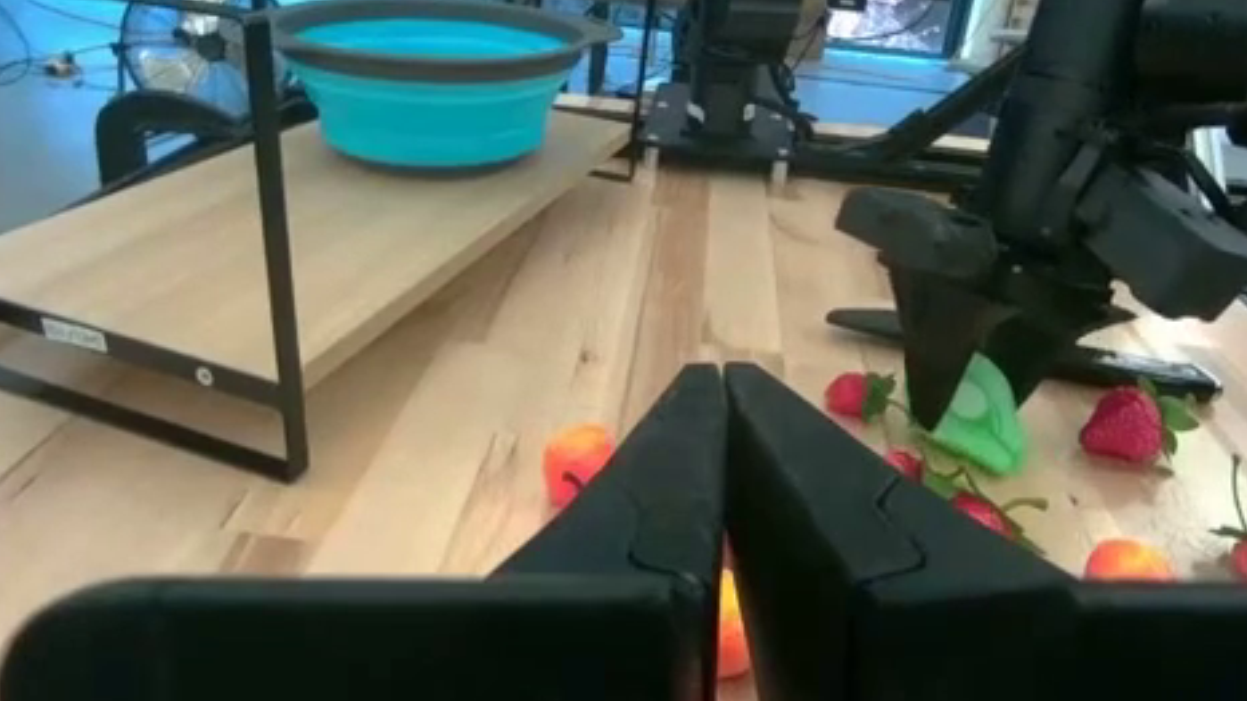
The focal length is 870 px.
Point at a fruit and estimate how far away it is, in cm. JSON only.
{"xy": [1125, 552], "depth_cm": 31.1}
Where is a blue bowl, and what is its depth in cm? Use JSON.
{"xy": [429, 70], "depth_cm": 47.7}
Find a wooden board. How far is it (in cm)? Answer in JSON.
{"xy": [140, 266], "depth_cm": 40.4}
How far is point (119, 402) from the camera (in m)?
0.380
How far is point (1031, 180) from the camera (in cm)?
34.5
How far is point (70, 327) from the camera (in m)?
0.355
